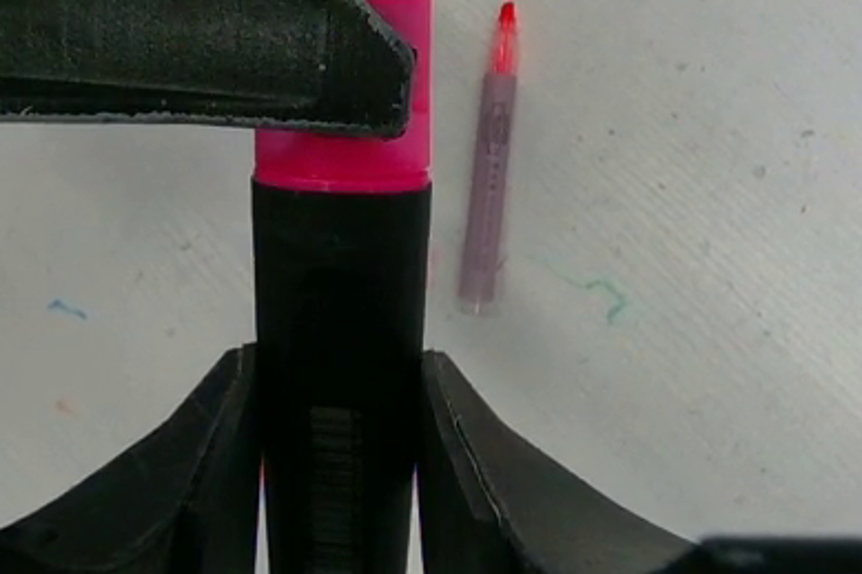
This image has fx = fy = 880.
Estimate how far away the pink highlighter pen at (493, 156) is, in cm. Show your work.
Real size ≈ 10.5 cm
Edge pixels: (475, 314), (511, 3)
Size in the image = √((511 − 475)² + (314 − 3)²) = 313 px
Depth = focal length × real size ÷ size in the image = 880 × 10.5 ÷ 313 = 29.5 cm
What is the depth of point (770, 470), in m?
0.273
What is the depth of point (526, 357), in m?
0.291
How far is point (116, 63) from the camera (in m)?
0.115
